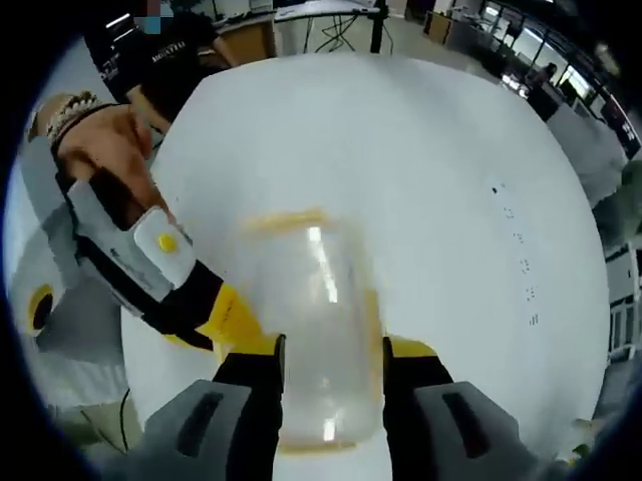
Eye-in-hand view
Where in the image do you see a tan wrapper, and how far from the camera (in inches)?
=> Not in the image
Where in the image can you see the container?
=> 316,341
